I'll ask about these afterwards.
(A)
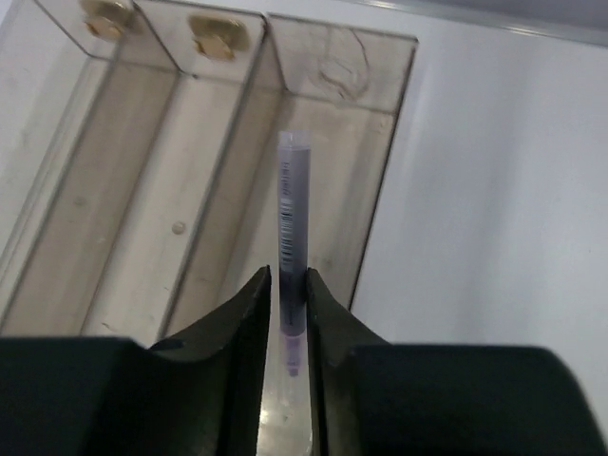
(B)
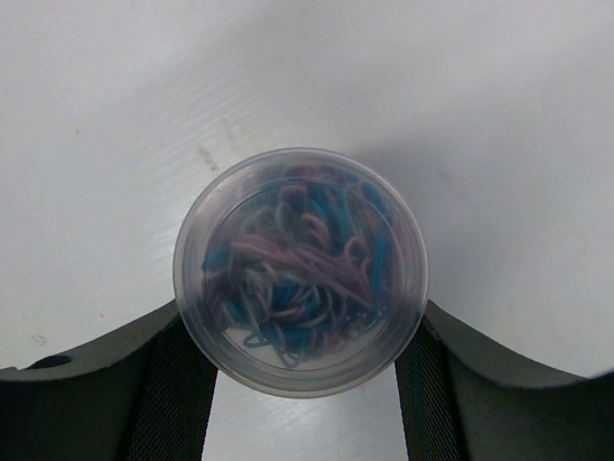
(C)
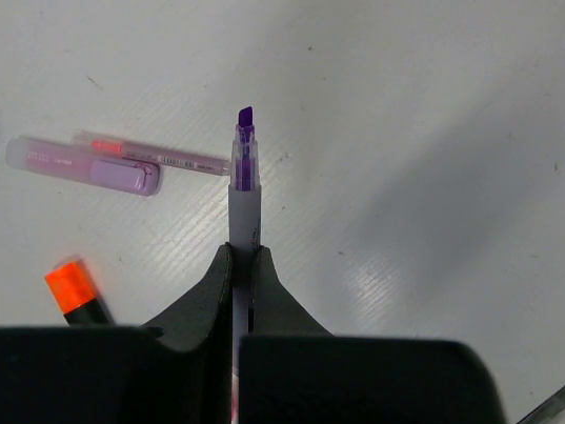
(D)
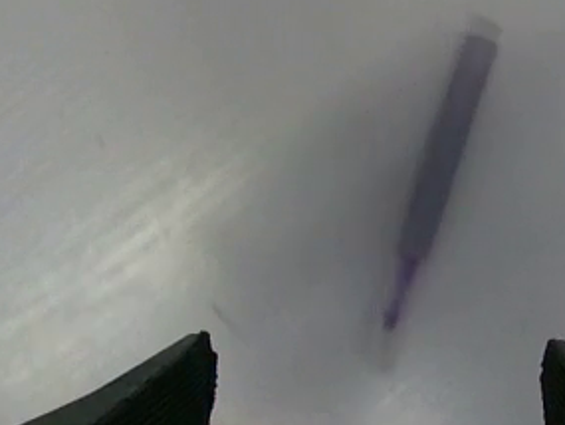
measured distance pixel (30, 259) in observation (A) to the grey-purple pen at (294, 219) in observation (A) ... 216 mm
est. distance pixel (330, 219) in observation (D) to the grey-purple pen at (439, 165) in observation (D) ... 40 mm
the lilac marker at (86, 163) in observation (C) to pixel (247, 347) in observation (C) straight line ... 294 mm
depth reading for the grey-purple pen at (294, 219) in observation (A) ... 120 mm
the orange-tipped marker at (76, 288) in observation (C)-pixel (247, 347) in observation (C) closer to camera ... pixel (247, 347) in observation (C)
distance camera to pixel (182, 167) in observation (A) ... 244 mm
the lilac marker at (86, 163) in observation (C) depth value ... 288 mm
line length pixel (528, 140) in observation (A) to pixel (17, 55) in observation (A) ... 365 mm
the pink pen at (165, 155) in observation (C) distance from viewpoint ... 290 mm
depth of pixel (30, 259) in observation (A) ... 243 mm
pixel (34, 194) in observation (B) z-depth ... 226 mm
